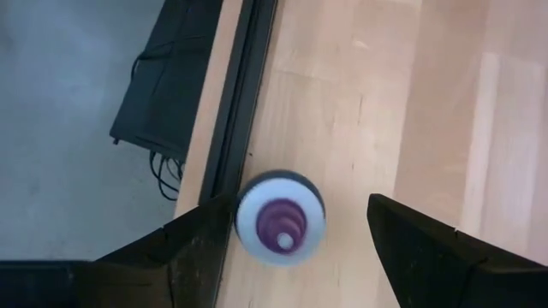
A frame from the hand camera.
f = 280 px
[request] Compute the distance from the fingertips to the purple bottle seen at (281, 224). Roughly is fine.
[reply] 3cm
